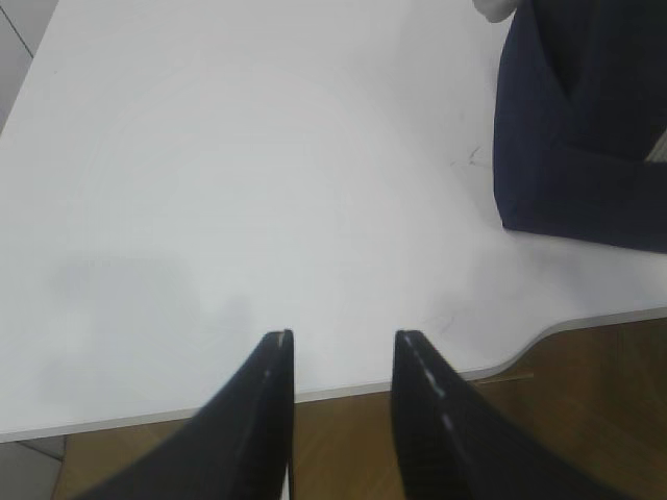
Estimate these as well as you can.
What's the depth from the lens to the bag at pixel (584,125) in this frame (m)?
Looking through the camera, the bag at pixel (584,125) is about 0.283 metres away.
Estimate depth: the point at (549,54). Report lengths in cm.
The z-distance from the camera to the point at (549,54) is 30.9 centimetres.
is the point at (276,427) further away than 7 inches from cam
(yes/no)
no
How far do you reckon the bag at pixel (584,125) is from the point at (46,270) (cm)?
Taking depth into account, the bag at pixel (584,125) and the point at (46,270) are 39.2 centimetres apart.
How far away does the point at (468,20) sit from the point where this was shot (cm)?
The estimated depth of the point at (468,20) from the camera is 55.0 centimetres.
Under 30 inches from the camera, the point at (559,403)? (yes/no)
no
